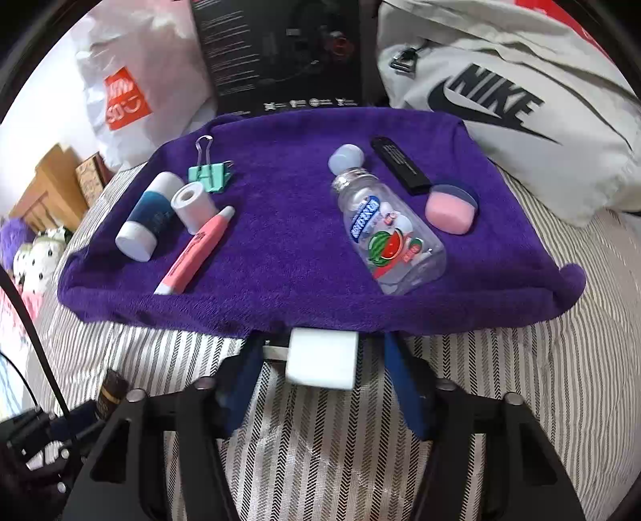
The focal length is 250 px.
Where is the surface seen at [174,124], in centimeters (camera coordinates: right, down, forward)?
(-21.4, -20.9, 25.3)

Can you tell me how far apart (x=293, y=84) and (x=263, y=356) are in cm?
31.7

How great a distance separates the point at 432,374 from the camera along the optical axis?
0.08 m

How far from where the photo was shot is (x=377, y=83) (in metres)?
0.27

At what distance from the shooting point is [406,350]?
0.09 metres

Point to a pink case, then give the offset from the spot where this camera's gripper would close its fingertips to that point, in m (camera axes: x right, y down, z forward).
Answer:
(449, 211), offset (0.078, -0.076, 0.011)

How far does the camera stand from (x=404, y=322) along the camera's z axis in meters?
0.10

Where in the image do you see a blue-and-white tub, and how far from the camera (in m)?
(146, 219), 0.152 m

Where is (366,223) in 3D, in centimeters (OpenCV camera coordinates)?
(2.2, -2.6, 12.8)

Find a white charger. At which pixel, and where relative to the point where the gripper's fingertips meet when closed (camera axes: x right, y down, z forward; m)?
(323, 359), offset (-0.002, -0.001, -0.033)

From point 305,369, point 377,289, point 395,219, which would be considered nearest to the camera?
point 305,369

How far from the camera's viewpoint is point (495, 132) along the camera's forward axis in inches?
6.44

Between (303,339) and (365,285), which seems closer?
(303,339)

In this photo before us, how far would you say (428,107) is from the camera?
0.21 meters

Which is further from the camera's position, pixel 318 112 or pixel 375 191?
pixel 318 112

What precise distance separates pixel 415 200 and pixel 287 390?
6.01 inches

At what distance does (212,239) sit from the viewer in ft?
0.51

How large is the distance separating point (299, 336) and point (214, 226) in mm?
107

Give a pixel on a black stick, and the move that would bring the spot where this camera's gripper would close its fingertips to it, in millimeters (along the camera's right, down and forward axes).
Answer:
(401,164), offset (60, -124, 50)

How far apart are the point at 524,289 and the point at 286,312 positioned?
0.11 meters

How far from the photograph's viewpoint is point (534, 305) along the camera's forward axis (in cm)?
8.7
